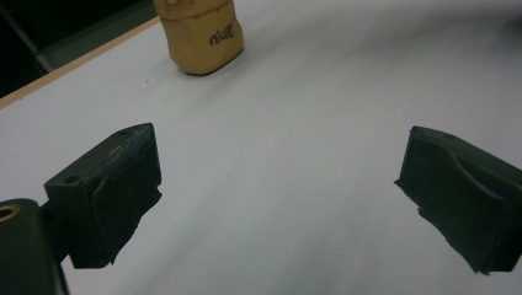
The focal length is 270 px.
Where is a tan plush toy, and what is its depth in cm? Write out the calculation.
Pixel: (200, 32)
Edge pixels: (167, 41), (237, 20)
Span in the image = sqrt((237 - 167)^2 + (41 - 20)^2) = 73 px
True span: about 7.5 cm
Distance from the camera = focal length * true span / span in the image = 270 * 7.5 / 73 = 27.7 cm
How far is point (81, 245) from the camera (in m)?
0.068
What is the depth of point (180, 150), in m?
0.210
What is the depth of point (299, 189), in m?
0.164
